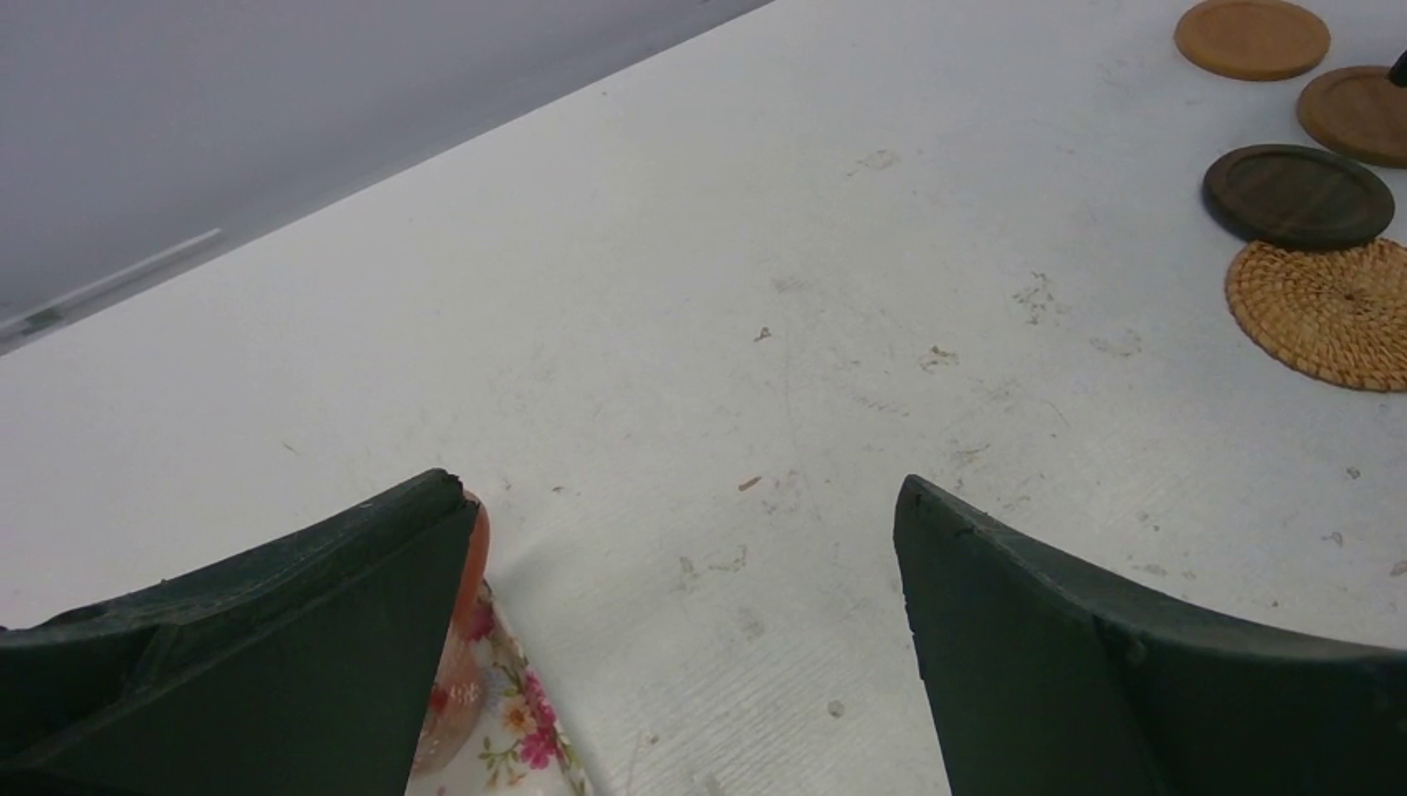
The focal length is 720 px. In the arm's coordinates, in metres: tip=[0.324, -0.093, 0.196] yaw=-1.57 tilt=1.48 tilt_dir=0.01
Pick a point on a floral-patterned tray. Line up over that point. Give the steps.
Floral-patterned tray: at (515, 758)
Where the gripper would land: (736, 691)
Offset right in the picture ≈ -0.093 m
Offset up in the picture ≈ -0.026 m
Picture right, in the arm's axes = (cos(yaw), sin(yaw)) = (cos(-1.57), sin(-1.57)) = (0.001, -1.000)
Picture up, in the arm's axes = (-sin(yaw), cos(yaw)) = (1.000, 0.001)
Move = offset right × picture right + offset up × picture up = -0.093 × (0.001, -1.000) + (-0.026) × (1.000, 0.001) = (-0.026, 0.093) m
Target = tip + move = (0.324, -0.093) + (-0.026, 0.093) = (0.298, 0.000) m
Distance to move = √((-0.026)² + 0.093²) = 0.097 m
Lined up to begin with (within 0.02 m)? 0.097 ≥ 0.02, so no
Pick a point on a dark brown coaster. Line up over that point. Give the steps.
Dark brown coaster: at (1291, 198)
Where the gripper would land: (736, 691)
Offset right in the picture ≈ 0.318 m
Offset up in the picture ≈ 0.253 m
Picture right, in the arm's axes = (cos(yaw), sin(yaw)) = (cos(-1.57), sin(-1.57)) = (0.001, -1.000)
Picture up, in the arm's axes = (-sin(yaw), cos(yaw)) = (1.000, 0.001)
Move = offset right × picture right + offset up × picture up = 0.318 × (0.001, -1.000) + 0.253 × (1.000, 0.001) = (0.253, -0.318) m
Target = tip + move = (0.324, -0.093) + (0.253, -0.318) = (0.577, -0.411) m
Distance to move = √(0.253² + (-0.318)²) = 0.406 m
Lined up to begin with (within 0.02 m)? 0.406 ≥ 0.02, so no
